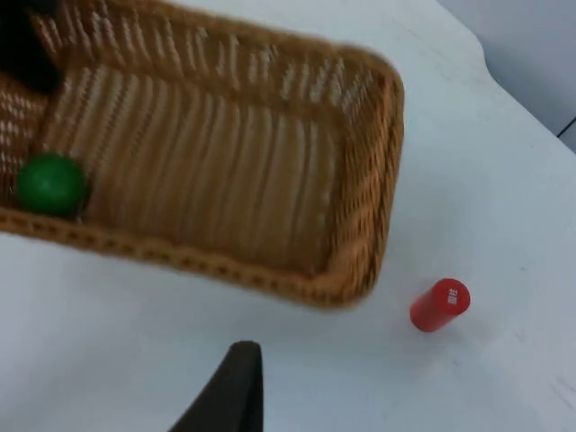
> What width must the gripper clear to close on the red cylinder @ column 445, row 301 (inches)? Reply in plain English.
Measured across, the red cylinder @ column 445, row 301 comes to 1.1 in.
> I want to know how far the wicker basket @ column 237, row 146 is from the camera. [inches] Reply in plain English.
Looking through the camera, the wicker basket @ column 237, row 146 is about 19.3 in away.
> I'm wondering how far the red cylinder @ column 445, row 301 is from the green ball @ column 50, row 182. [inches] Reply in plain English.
The real-world distance between the green ball @ column 50, row 182 and the red cylinder @ column 445, row 301 is approximately 12.1 in.
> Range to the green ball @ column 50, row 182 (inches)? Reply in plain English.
The camera sees the green ball @ column 50, row 182 at a depth of 16.2 in.
